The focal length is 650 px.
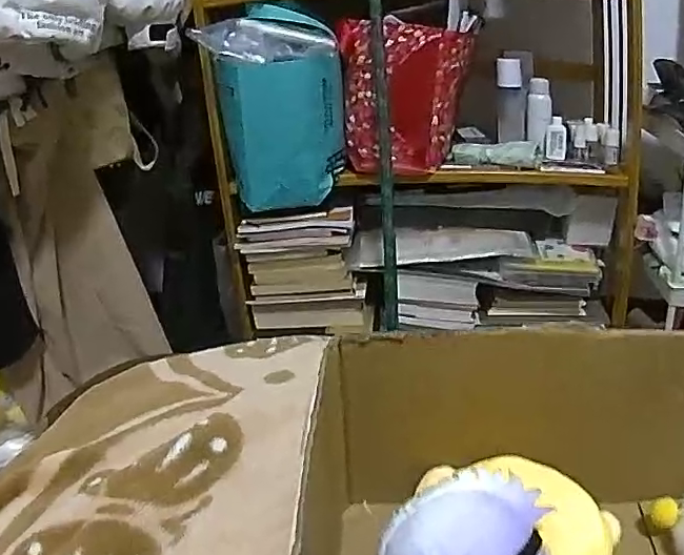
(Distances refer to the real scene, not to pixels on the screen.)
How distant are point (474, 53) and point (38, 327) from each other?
844 millimetres

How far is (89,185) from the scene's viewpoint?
38.76 inches

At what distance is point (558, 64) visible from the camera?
3.806ft

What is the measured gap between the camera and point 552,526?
0.26m

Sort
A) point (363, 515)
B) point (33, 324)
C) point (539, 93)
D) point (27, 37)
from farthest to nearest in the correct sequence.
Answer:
point (539, 93) → point (33, 324) → point (27, 37) → point (363, 515)

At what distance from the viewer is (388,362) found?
11.60 inches

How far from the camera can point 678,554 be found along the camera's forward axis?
0.27 m

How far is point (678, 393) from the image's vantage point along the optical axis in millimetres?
292

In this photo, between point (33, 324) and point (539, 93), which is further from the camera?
point (539, 93)

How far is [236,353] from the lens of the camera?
568 millimetres

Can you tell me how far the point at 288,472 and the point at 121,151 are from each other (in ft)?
2.60

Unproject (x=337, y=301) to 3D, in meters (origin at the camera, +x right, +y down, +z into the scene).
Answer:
(-0.008, 0.040, 1.116)

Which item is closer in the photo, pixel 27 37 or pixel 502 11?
pixel 27 37

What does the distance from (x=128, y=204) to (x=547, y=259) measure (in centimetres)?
73.0

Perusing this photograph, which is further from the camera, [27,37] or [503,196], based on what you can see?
[503,196]

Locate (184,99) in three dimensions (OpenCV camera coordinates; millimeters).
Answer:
(-283, -339, 1154)

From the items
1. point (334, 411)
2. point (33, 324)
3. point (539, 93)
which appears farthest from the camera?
point (539, 93)

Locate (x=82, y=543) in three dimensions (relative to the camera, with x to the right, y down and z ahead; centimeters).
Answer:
(-15.6, 15.4, 34.3)

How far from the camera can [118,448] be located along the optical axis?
437 millimetres

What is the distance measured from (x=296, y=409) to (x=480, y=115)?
33.98 inches

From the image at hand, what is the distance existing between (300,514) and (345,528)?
142 mm

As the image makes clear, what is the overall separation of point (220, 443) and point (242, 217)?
69.6 centimetres

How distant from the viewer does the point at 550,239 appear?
113.1 centimetres
